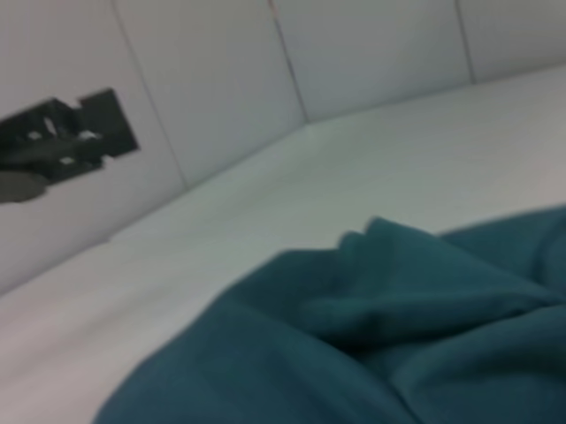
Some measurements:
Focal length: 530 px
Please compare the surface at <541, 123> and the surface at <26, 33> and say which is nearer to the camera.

surface at <541, 123>

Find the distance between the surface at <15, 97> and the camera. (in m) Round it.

0.77

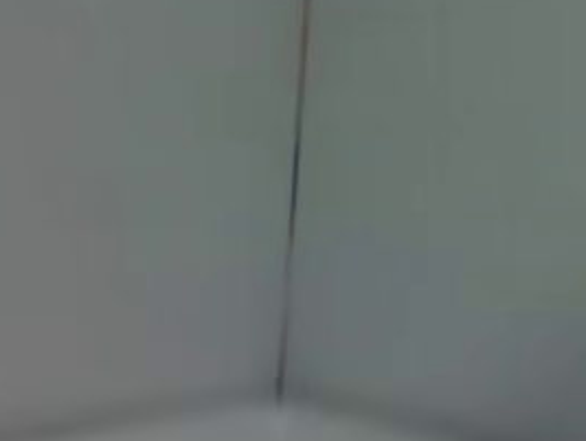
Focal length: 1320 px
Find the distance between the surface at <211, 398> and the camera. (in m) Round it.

1.20

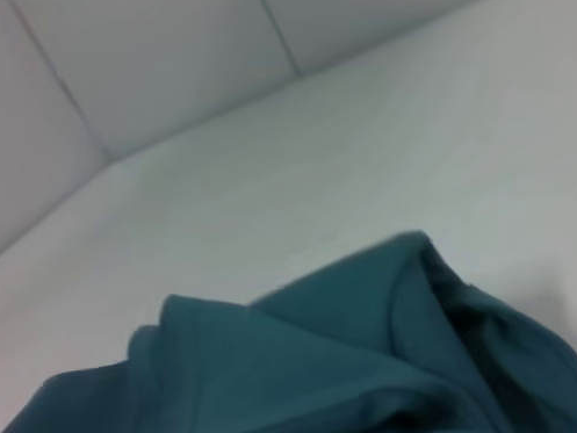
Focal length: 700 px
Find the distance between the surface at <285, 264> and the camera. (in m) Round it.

0.44

